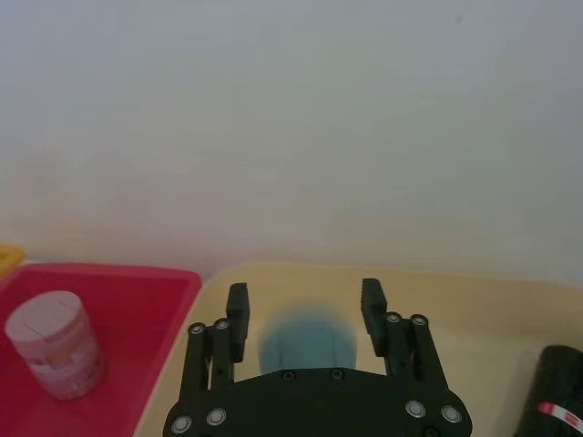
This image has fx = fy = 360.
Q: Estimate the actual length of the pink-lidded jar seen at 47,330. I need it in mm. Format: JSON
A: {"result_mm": 90}
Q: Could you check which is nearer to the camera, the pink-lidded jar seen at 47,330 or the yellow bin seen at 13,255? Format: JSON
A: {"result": "pink-lidded jar"}
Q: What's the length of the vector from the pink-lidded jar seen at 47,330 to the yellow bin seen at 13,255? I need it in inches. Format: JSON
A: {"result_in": 5.6}
